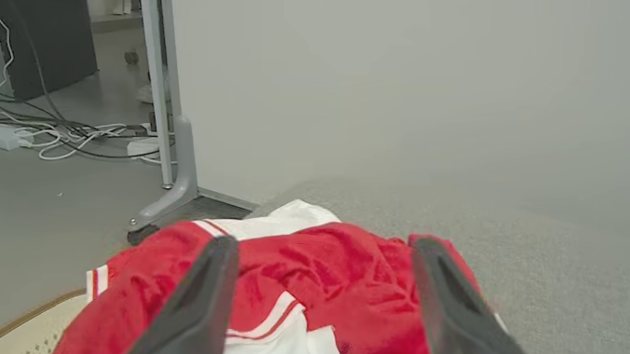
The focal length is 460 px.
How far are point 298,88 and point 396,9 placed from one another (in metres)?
0.245

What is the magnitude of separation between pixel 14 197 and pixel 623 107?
57.52 inches

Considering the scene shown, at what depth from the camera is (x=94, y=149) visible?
5.282 ft

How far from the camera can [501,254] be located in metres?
0.377

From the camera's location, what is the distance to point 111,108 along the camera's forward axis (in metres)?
1.979

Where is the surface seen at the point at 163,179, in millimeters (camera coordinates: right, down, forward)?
(-432, 9, 1331)

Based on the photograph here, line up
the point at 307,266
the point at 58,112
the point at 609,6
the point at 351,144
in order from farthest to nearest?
the point at 58,112 > the point at 351,144 > the point at 609,6 > the point at 307,266

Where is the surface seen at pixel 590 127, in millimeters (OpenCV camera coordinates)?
(417, -76, 681)

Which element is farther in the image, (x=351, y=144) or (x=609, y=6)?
(x=351, y=144)

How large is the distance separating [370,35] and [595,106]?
1.234 feet

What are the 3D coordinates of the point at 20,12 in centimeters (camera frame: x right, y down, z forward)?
(-118.8, -66.0, 193.2)

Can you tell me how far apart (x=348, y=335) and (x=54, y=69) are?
2.340 metres

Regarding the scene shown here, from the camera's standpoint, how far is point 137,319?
27.3 cm

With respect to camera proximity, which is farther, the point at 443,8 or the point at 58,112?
the point at 58,112

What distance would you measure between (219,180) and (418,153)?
517 mm

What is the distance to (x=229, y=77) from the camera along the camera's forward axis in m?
0.997

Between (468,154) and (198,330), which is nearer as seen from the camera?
(198,330)

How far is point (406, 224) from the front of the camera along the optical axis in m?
0.429

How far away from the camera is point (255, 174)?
106.5cm

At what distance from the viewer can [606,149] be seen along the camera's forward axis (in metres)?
0.679

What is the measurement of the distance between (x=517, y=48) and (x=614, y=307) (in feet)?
1.607

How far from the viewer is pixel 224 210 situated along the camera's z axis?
115.5 cm

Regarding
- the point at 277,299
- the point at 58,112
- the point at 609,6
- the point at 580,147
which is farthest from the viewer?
the point at 58,112
